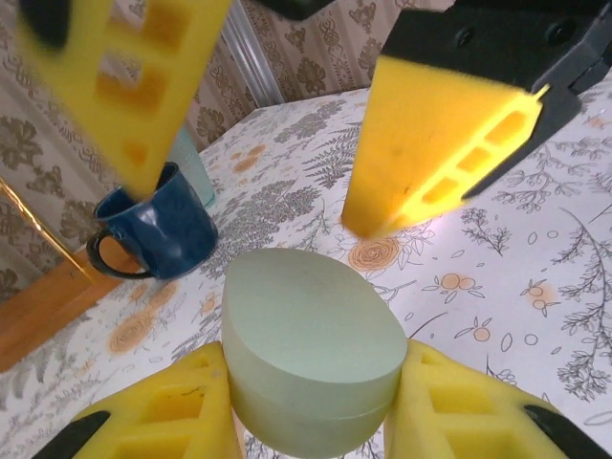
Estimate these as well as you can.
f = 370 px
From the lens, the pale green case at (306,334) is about 7.3 centimetres away.
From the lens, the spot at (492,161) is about 10.2 centimetres away.
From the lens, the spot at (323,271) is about 9.9 centimetres away.
